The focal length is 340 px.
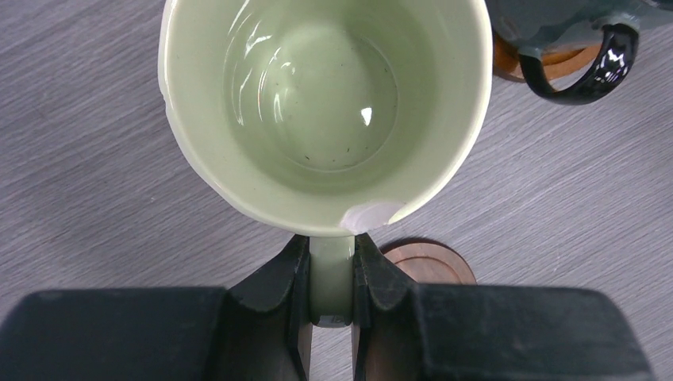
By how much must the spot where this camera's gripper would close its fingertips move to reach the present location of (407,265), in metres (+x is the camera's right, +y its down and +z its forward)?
(0.050, 0.031, 0.081)

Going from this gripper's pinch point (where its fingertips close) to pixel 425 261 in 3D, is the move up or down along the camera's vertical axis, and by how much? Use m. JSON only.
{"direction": "down", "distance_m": 0.029}

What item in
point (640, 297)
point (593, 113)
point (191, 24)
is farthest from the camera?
point (640, 297)

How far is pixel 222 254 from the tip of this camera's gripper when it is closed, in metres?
0.107

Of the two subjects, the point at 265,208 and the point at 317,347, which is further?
the point at 317,347

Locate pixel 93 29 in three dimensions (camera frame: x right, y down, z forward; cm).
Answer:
(-14.3, -9.6, 20.0)

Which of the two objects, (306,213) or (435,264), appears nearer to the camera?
(306,213)

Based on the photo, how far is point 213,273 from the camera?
0.743 feet

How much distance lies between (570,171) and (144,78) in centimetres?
28.7

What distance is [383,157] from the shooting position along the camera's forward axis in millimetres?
137

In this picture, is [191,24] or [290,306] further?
[191,24]

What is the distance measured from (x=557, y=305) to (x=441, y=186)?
63 mm

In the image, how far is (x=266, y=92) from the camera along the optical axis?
0.480 ft

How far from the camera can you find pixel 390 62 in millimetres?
140

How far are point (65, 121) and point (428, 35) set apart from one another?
21.7cm

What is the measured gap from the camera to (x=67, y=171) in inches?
8.26

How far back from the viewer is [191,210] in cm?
21.9

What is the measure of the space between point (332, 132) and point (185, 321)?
13.0 cm

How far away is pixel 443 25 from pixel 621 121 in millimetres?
215

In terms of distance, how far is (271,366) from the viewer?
0.192ft

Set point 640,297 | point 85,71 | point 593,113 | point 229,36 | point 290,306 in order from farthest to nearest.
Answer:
point 640,297
point 593,113
point 85,71
point 229,36
point 290,306

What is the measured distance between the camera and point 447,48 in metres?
0.102

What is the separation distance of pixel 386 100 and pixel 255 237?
0.128 metres

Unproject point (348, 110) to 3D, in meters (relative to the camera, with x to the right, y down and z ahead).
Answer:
(0.006, -0.037, 0.153)

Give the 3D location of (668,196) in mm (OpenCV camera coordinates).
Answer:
(242, 3, 247)

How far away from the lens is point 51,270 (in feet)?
0.713

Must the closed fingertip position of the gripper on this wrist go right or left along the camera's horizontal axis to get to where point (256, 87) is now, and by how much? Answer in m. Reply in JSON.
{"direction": "left", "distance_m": 0.031}
